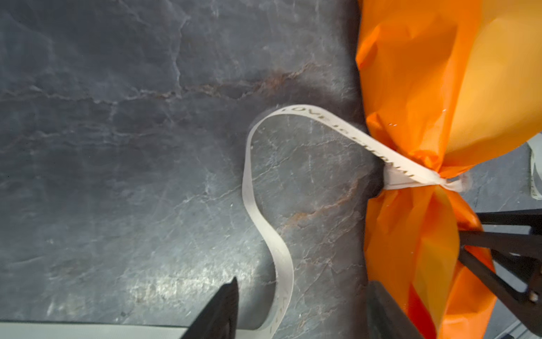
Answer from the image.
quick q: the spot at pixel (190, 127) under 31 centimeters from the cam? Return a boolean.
True
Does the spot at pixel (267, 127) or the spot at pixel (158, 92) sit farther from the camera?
The spot at pixel (267, 127).
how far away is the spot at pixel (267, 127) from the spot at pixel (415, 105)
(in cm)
10.6 centimeters.
